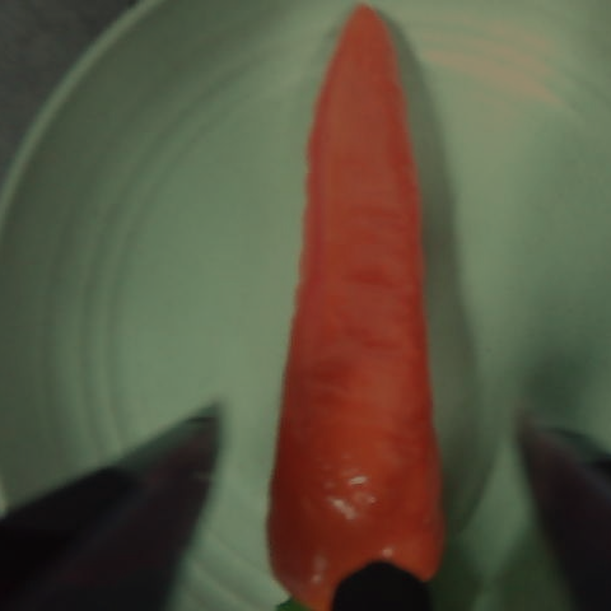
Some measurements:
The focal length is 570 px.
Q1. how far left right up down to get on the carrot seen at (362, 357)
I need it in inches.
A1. That's 0.1 inches left and 0.8 inches up.

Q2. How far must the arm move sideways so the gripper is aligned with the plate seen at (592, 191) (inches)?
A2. It's 2.2 inches right.

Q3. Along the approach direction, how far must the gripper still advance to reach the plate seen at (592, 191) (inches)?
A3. About 1.2 inches.

